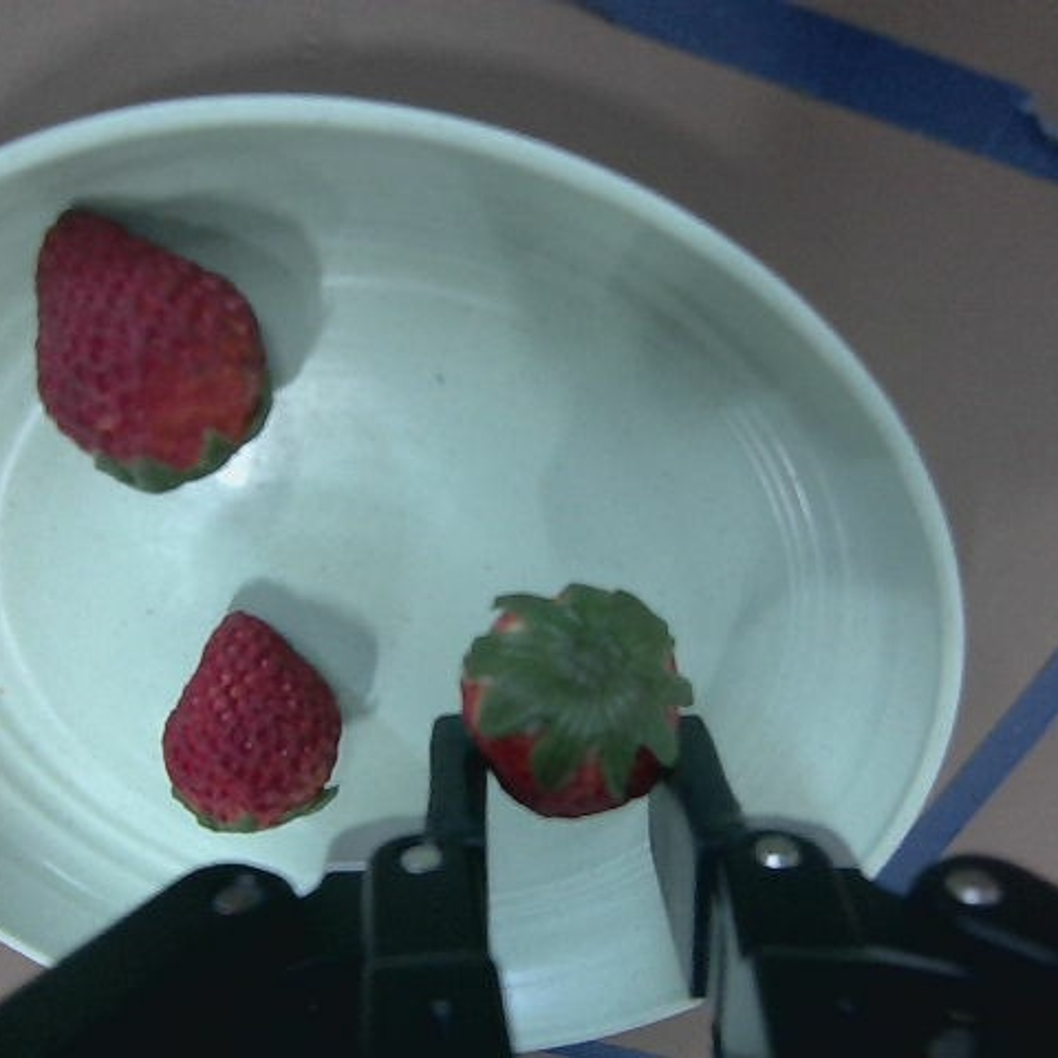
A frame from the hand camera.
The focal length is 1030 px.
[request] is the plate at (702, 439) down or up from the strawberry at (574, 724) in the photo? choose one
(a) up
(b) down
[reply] a
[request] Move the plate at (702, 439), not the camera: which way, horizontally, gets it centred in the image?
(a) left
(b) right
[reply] a
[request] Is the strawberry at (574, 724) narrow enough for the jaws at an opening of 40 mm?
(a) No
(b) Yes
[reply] b
